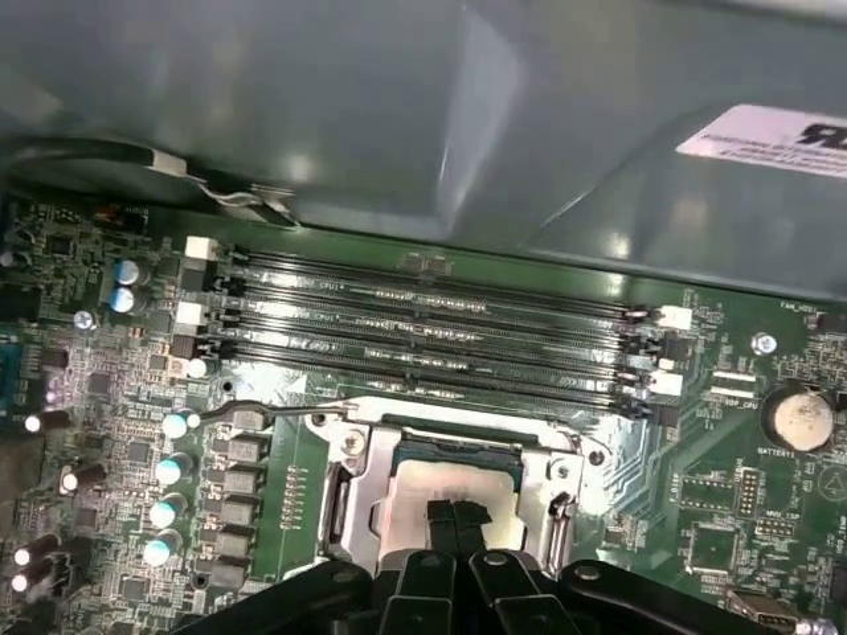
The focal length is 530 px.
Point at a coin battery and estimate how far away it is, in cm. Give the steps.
Position in the image: (801, 418)
Endpoints: (783, 446), (812, 389)
Size in the image = sqrt((812 - 783)^2 + (446 - 389)^2) = 64 px
Actual size: about 2.1 cm
Depth = focal length * actual size / size in the image = 530 * 2.1 / 64 = 17.4 cm
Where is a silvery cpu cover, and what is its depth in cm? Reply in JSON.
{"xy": [361, 513], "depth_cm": 17.0}
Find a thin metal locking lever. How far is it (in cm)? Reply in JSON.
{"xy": [294, 410], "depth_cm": 17.5}
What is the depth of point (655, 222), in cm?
11.7
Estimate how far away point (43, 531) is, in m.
0.174
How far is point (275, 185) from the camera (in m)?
0.147
